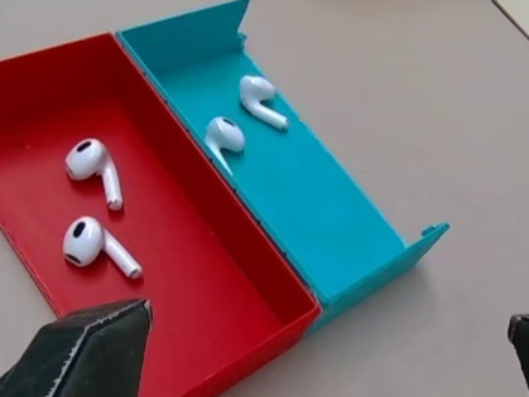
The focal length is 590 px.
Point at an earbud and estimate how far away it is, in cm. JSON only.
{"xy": [87, 161], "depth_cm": 23.6}
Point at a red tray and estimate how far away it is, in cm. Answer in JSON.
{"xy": [231, 304], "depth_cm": 23.6}
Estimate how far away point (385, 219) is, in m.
0.283
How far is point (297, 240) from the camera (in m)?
0.263
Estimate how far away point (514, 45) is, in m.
0.381
